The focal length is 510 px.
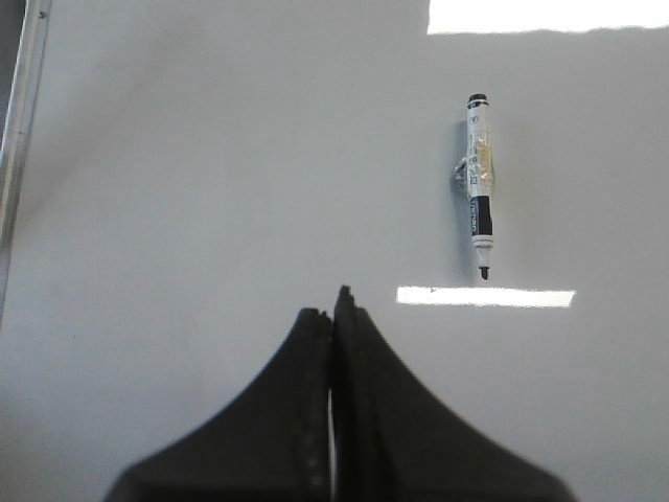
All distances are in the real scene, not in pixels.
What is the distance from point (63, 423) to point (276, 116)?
0.275 m

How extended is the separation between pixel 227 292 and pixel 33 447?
17.1 centimetres

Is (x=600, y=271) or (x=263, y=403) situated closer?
(x=263, y=403)

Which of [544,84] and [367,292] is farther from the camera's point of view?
[544,84]

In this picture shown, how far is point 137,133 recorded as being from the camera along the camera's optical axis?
413 mm

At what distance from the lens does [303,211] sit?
394mm

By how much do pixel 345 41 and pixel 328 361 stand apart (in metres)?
0.368

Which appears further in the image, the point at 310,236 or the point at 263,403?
the point at 310,236

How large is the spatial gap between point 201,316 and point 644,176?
0.347 metres

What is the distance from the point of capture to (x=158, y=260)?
390mm

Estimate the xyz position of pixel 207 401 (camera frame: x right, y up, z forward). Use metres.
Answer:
(-0.091, -0.124, 0.367)

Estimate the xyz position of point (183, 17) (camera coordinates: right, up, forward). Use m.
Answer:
(-0.128, 0.177, 0.435)

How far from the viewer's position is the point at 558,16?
1.388ft

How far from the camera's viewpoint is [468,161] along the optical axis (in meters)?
0.382

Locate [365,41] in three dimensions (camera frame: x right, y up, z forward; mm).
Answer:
(25, 154, 425)

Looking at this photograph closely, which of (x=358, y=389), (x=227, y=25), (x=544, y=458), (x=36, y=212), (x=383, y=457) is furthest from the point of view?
(x=227, y=25)

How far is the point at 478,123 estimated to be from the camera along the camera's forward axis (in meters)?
0.383

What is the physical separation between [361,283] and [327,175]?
0.291 feet

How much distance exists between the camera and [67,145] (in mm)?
413

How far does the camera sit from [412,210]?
391 mm

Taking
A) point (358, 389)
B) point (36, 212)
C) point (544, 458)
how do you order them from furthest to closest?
point (36, 212) > point (544, 458) > point (358, 389)

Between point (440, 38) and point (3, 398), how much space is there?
432 millimetres

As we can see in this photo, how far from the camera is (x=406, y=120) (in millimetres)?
408
